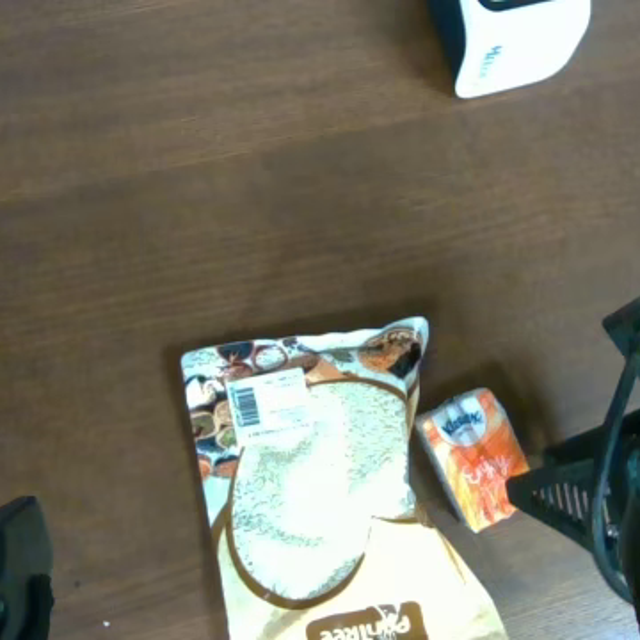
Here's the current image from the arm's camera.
(1) Lining up with the snack bag located at x=340, y=569 — what's the left/right and up/down move for the gripper?
(a) right 0.0 cm, up 21.0 cm (b) right 0.0 cm, down 21.0 cm
Solution: b
(2) What's the fingertip-to-target distance if the target is the orange-and-white packet?
(a) 38.8 cm (b) 26.9 cm
Solution: b
(3) How far ahead, along the approach direction, is the barcode label located at x=269, y=397 from the gripper fingers?
(a) 23.0 cm (b) 40.0 cm
Solution: a
(4) Gripper needs to go left or right to reach the barcode label located at x=269, y=397?
(a) left (b) right
Solution: a
